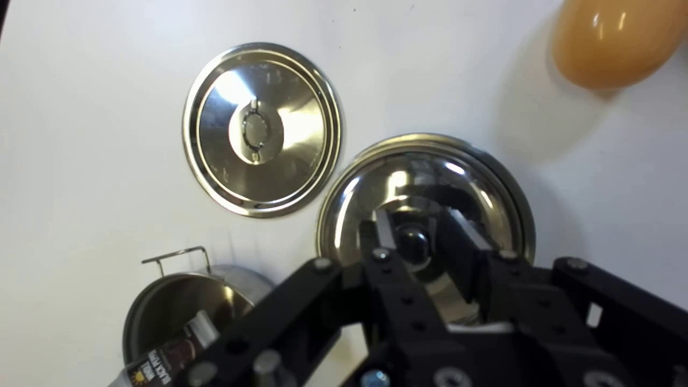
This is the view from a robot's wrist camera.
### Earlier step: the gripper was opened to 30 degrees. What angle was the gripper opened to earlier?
The gripper was opened to 30 degrees.

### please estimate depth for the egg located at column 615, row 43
142 millimeters

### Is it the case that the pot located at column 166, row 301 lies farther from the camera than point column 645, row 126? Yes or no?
Yes

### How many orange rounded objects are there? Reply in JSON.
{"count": 1}

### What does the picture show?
A black robotic gripper is over a shiny round metal lid on a white surface, with other metal items and an orange rounded object nearby.

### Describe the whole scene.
A white surface seen from above holds a flat round metal lid, a larger shiny metal lid under a black gripper, and a metal container with a wire handle. A bottle with a dark label printed with the words black pepper is at the container, at the bottom left. A smooth orange rounded object sits at the top right.

